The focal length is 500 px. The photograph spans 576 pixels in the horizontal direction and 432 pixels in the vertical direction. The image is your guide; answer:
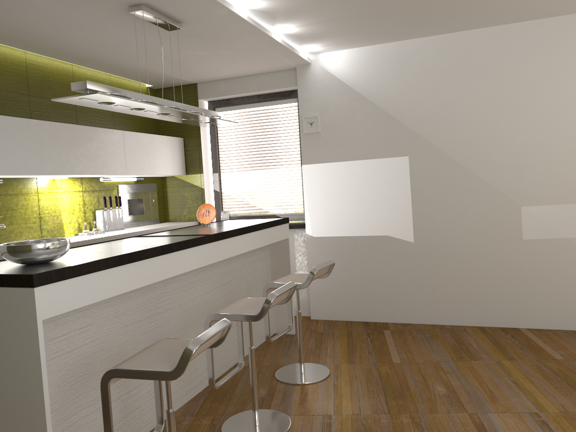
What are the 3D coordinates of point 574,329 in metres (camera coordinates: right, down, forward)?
(2.55, 1.01, 4.44)

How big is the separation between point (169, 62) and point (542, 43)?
337 cm

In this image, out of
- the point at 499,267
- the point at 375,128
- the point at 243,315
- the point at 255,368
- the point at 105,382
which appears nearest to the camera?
the point at 105,382

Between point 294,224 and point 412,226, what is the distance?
4.16 feet

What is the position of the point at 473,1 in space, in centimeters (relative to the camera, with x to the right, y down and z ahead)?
(142, -164, 381)

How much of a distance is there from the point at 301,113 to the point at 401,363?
8.77 feet

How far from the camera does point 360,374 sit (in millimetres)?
3721

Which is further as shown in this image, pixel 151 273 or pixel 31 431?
pixel 151 273

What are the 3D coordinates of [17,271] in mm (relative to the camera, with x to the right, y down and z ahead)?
(-1180, 244, 2172)

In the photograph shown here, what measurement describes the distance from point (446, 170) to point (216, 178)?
8.61 feet

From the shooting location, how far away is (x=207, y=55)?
180 inches

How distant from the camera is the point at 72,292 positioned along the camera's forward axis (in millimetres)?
2225

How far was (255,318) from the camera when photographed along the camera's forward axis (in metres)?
2.73

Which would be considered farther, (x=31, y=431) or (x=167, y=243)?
(x=167, y=243)

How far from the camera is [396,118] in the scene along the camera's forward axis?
15.9 ft

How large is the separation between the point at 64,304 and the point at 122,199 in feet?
10.6

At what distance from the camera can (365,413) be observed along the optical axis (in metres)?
3.09

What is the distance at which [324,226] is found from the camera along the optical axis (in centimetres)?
519

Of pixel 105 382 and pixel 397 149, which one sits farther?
pixel 397 149

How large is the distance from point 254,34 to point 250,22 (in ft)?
0.97

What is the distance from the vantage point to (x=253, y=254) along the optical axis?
450 centimetres

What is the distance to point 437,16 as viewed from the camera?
412cm

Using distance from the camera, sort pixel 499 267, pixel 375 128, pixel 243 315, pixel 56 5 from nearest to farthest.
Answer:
1. pixel 243 315
2. pixel 56 5
3. pixel 499 267
4. pixel 375 128
